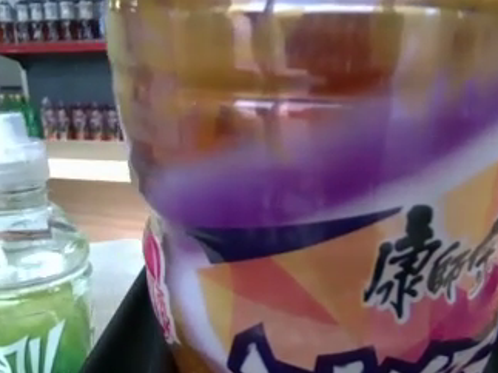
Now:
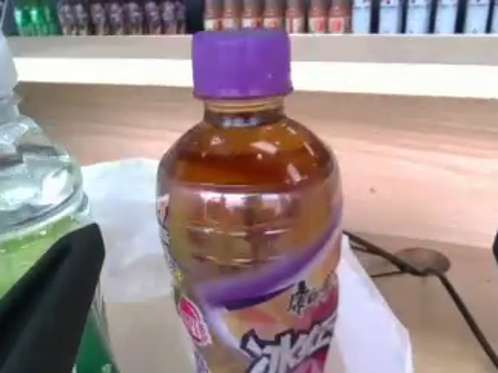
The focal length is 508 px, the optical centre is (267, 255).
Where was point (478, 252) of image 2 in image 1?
hidden
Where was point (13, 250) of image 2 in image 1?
[31, 300]
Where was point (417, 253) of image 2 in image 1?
hidden
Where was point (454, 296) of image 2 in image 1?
hidden
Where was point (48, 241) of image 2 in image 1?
[62, 294]
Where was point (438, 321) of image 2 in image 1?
out of view
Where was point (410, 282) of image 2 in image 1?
hidden
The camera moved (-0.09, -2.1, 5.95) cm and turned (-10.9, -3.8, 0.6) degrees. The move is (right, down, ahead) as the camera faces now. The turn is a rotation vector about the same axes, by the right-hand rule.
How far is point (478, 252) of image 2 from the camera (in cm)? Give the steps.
Same point in image 1: hidden, so can't triangulate
Depth by eye ≈ 44.3 cm
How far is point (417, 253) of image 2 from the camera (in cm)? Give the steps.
Same point in image 1: hidden, so can't triangulate
Depth by eye ≈ 44.8 cm
